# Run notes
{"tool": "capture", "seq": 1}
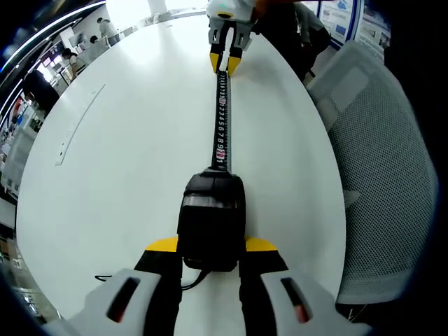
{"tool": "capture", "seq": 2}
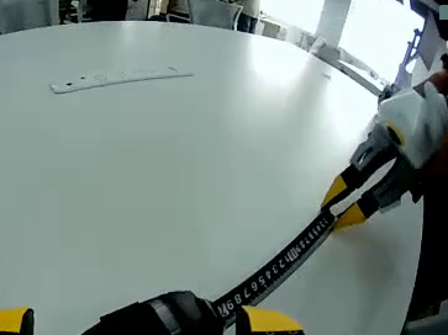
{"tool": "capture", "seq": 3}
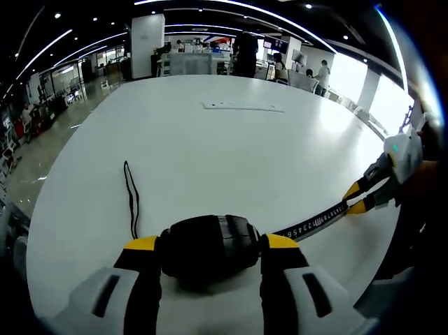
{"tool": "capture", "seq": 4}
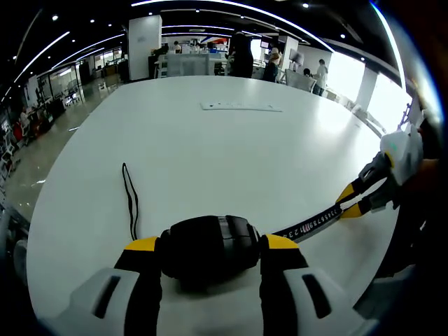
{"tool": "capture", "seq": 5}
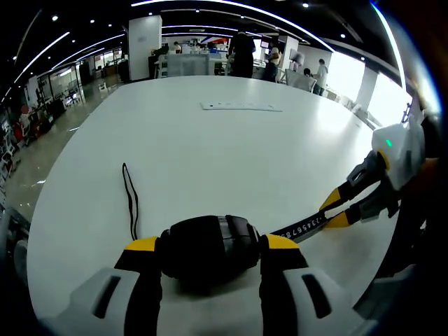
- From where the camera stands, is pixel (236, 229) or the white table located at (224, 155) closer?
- Looks like pixel (236, 229).
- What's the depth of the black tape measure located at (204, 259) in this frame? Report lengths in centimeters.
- I'd estimate 7.8 cm.
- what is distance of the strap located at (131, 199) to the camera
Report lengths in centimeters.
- Maybe 18.2 cm.
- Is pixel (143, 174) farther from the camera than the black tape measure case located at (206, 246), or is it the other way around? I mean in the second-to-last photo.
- I'd go with pixel (143, 174).
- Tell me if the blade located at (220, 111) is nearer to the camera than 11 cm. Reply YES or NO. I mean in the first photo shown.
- NO.
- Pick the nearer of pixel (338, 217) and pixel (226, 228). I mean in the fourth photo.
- Pixel (226, 228) is closer.
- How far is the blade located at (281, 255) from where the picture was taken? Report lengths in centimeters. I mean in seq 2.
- It's 23.6 cm away.
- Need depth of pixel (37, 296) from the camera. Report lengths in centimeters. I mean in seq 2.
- 13.3 cm.
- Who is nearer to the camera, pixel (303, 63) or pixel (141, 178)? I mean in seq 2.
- Pixel (141, 178) is closer.
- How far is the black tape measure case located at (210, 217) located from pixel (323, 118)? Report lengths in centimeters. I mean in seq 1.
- Close to 31.9 cm.
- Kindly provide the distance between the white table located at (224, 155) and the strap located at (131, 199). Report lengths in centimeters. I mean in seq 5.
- Straight line: 17.7 cm.
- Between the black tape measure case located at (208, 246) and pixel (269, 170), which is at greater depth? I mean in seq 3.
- It's pixel (269, 170).
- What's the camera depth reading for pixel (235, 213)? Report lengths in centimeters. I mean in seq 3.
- Estimated at 19.1 cm.
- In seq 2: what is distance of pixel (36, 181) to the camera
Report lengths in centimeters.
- Its depth is about 20.6 cm.
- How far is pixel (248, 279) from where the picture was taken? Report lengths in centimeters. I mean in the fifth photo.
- About 13.0 cm.
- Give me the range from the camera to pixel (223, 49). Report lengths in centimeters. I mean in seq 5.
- Somewhere near 422.2 cm.
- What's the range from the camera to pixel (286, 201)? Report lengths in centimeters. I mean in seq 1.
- Pixel (286, 201) sits about 16.5 cm away.
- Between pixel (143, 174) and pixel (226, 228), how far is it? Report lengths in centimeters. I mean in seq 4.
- 18.5 cm
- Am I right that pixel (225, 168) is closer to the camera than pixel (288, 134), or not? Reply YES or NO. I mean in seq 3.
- YES.
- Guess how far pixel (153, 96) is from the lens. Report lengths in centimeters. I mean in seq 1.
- 25.4 cm, roughly.
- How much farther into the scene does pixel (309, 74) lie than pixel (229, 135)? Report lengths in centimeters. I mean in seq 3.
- Looks like 221.8 cm.
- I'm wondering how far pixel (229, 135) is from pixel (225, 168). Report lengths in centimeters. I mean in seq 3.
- Roughly 10.0 cm.
